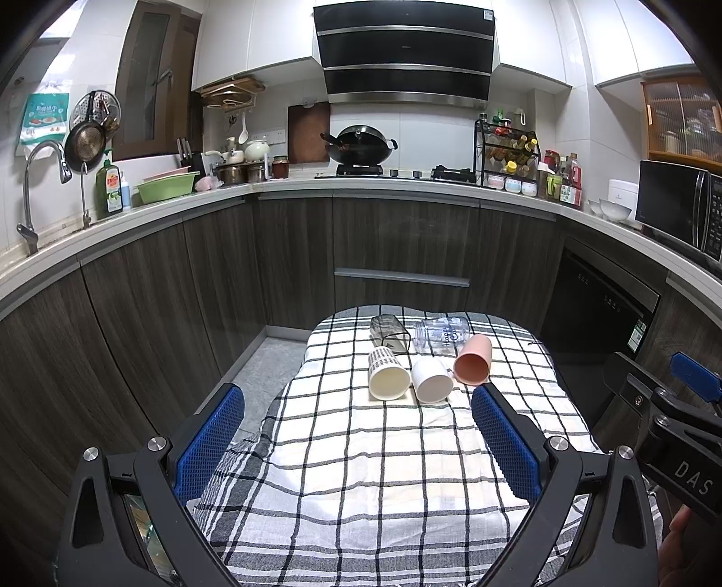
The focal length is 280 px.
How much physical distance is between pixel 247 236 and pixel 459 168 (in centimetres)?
121.8

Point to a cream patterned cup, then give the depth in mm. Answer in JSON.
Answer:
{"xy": [387, 375], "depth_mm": 462}

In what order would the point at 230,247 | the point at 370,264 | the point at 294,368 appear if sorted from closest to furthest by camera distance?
the point at 230,247 < the point at 370,264 < the point at 294,368

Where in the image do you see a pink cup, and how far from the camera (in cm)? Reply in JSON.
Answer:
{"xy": [473, 359], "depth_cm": 51.8}

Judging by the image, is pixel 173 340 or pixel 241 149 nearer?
pixel 173 340

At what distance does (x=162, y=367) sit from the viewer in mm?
706

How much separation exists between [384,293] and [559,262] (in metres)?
0.81

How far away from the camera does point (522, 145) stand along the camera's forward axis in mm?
1086

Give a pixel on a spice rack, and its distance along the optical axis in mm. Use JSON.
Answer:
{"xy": [506, 156], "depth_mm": 1175}

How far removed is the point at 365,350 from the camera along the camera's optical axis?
0.61m

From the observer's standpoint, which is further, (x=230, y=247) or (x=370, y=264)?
(x=370, y=264)

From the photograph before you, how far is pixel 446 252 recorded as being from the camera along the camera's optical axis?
3.581 feet

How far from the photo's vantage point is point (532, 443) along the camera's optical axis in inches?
2.59

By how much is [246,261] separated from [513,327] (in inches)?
43.11

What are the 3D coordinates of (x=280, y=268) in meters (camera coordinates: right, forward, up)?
(-0.368, 1.271, 0.180)

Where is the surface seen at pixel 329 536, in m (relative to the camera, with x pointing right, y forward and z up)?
(-0.035, 0.251, -0.280)

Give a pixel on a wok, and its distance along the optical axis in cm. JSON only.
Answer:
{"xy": [359, 145], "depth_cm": 109.5}

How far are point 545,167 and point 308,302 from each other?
1.40 meters

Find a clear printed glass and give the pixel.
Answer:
[440, 333]

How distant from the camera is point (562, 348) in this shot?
0.91 metres

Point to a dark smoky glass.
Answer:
(391, 333)

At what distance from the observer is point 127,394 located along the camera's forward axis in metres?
0.55

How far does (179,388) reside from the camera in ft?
2.58
